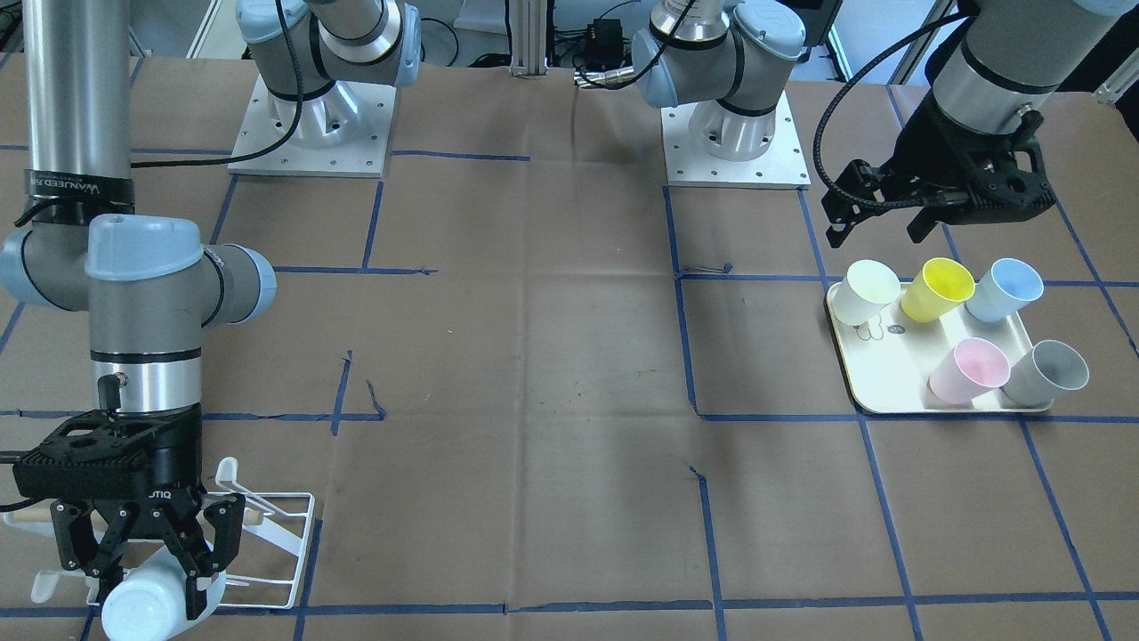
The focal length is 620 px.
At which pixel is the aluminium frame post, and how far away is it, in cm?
(528, 18), 108.8 cm
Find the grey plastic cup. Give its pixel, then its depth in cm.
(1050, 367), 88.1 cm
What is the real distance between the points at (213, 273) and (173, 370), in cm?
8.9
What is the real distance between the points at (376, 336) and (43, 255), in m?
0.405
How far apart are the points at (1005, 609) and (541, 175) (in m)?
0.903
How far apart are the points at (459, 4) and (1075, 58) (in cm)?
234.3
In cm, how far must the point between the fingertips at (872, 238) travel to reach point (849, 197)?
10.8
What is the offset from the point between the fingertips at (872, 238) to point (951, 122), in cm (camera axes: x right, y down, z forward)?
-1.4, -6.9, -15.8
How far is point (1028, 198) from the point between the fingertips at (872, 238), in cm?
18.3
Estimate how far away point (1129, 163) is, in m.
1.160
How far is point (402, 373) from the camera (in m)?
0.881
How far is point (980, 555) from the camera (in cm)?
78.9
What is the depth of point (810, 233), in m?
1.041
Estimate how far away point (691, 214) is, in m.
1.045
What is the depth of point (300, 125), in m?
1.043
